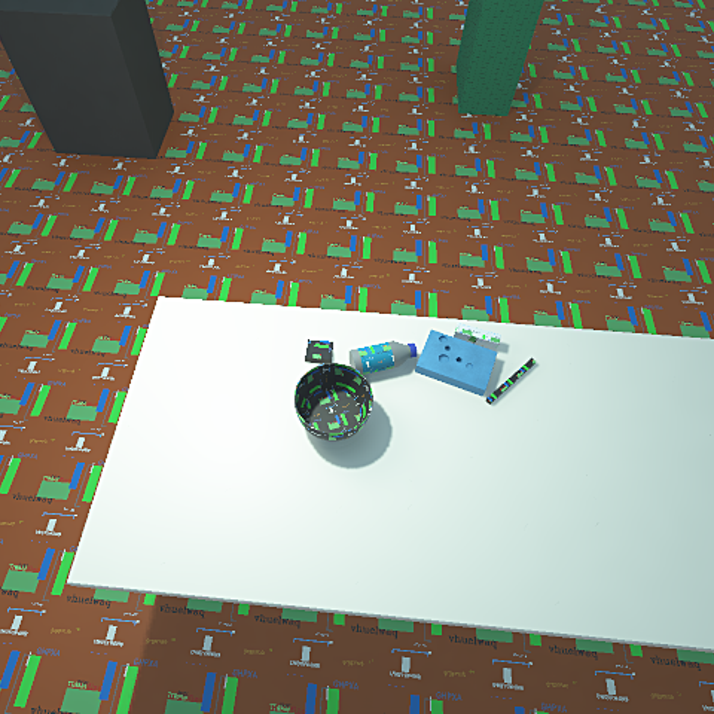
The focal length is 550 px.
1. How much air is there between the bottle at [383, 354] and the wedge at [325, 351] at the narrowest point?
35 mm.
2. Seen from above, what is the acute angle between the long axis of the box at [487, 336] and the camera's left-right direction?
18°.
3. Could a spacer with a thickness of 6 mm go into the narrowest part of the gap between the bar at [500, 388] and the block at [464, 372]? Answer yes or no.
Yes.
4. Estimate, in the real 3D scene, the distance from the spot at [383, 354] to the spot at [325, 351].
131 mm.
